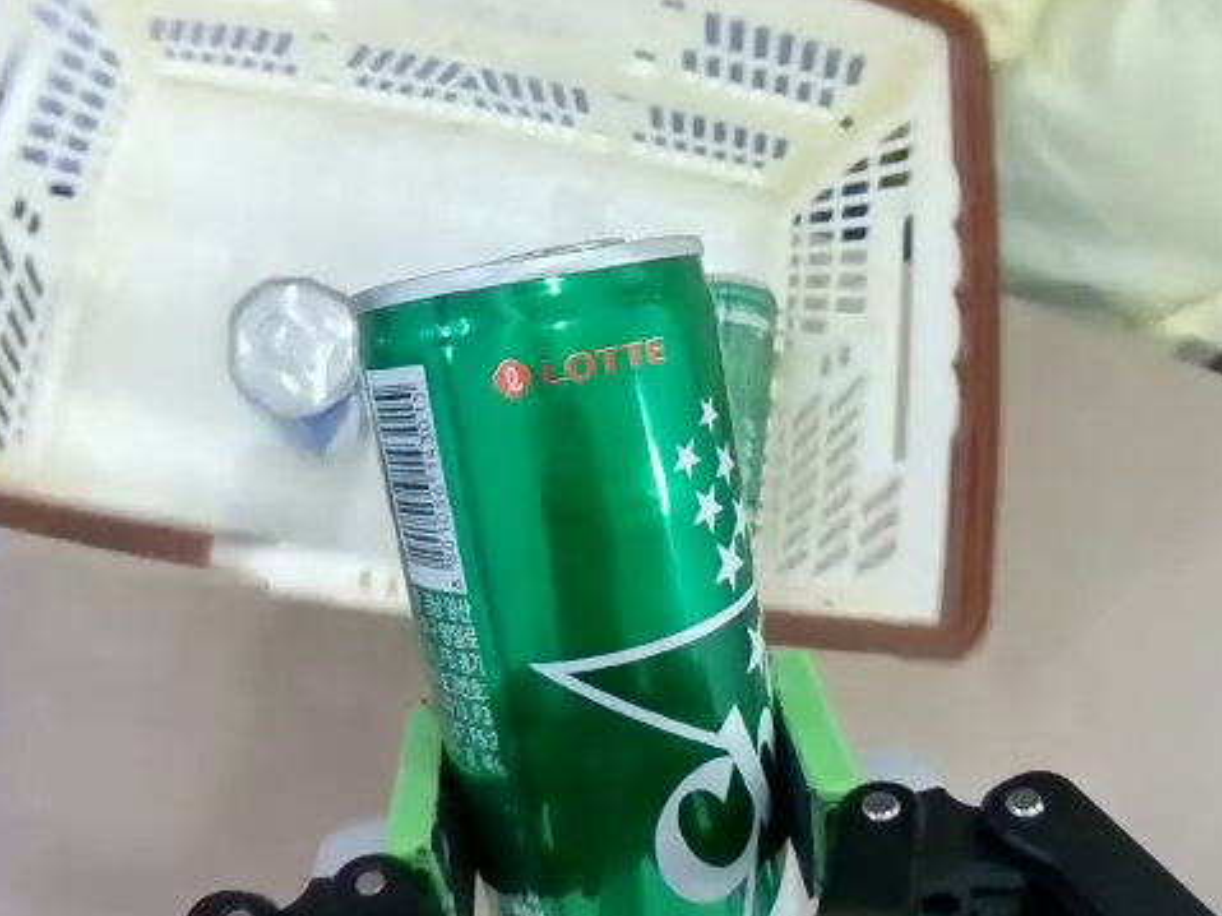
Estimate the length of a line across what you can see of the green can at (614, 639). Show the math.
Physical size ≈ 4.5 cm
Edges: (430, 671), (759, 615)
Size in the image = sqrt((759 - 430)^2 + (671 - 615)^2) = 334 px
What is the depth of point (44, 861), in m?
0.376
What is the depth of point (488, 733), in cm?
11.5
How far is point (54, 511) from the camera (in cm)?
22.5
